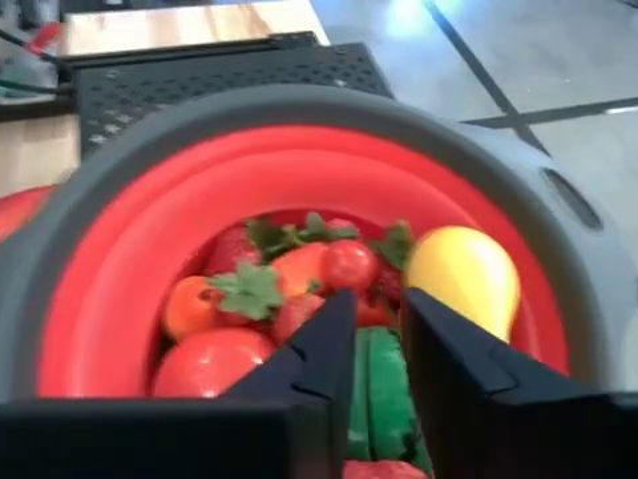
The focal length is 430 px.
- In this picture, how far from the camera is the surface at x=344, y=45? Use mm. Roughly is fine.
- Approximately 347 millimeters.
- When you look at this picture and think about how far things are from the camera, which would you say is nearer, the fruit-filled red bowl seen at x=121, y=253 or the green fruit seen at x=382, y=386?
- The green fruit is nearer.
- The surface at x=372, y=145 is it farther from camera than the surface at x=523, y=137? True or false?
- false
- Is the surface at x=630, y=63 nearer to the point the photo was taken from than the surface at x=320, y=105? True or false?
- false
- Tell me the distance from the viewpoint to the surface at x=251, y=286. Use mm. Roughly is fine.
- It's roughly 177 millimeters from the lens.
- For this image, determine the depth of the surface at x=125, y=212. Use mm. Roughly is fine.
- 172 millimeters.
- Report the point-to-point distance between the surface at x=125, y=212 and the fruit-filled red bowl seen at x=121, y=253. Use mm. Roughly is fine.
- My estimate is 16 millimeters.
